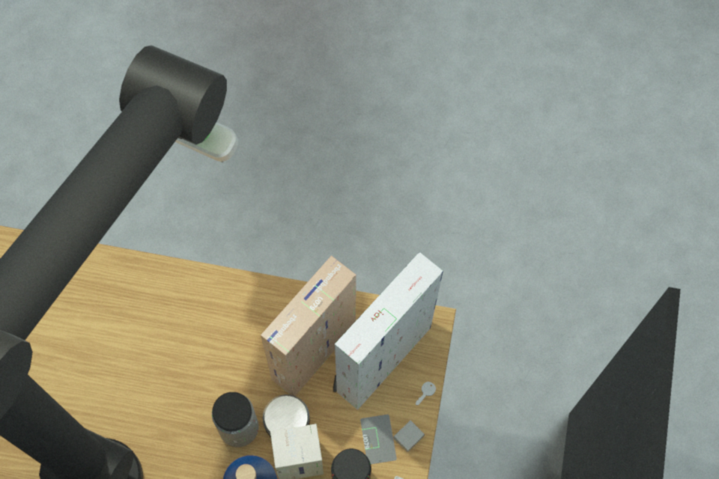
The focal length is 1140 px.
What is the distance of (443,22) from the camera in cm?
318.5

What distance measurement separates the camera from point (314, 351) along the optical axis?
201.1cm

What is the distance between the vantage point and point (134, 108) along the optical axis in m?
1.569

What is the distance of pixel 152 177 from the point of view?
3.003 meters

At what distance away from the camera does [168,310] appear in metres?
2.181

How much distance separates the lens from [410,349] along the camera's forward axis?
2.151 m

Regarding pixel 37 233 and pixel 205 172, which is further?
pixel 205 172

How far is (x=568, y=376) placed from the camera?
281.5 centimetres

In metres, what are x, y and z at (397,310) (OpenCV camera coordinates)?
(0.061, 0.115, 1.851)

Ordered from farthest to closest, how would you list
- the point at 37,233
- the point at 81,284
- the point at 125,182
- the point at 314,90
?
the point at 314,90 > the point at 81,284 > the point at 125,182 > the point at 37,233

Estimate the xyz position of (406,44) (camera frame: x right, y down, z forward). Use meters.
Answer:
(0.129, -0.539, 3.158)

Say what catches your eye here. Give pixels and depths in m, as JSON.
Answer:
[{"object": "can", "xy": [285, 413], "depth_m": 2.074}, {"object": "card", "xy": [378, 438], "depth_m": 2.093}]

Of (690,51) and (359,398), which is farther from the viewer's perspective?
(690,51)

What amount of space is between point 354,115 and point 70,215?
1713mm

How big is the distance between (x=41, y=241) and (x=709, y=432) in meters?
1.905

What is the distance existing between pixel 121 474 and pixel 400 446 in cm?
50.2

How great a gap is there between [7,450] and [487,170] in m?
1.470

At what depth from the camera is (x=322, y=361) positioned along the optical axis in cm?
212.8
